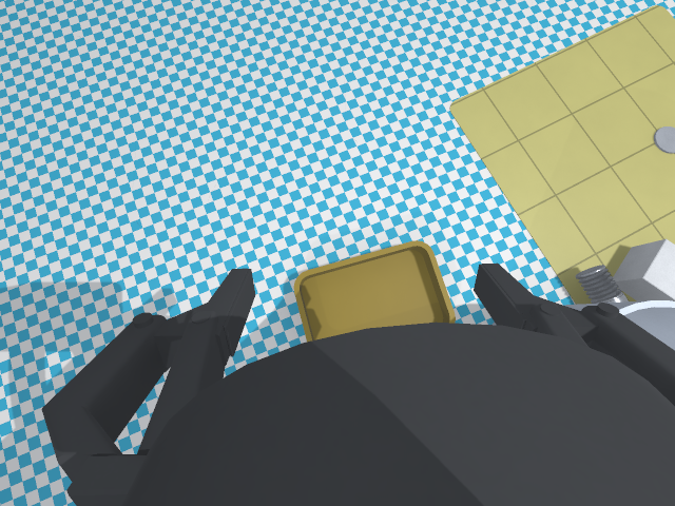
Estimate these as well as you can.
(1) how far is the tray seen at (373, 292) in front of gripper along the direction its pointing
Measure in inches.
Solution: 4.2 inches
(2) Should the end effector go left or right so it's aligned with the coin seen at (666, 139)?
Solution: right
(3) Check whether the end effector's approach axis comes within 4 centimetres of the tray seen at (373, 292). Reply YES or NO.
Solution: NO
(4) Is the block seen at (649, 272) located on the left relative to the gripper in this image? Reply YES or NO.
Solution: NO
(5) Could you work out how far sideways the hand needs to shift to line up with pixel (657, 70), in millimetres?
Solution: right 276 millimetres
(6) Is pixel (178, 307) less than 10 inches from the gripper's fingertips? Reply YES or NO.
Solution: YES
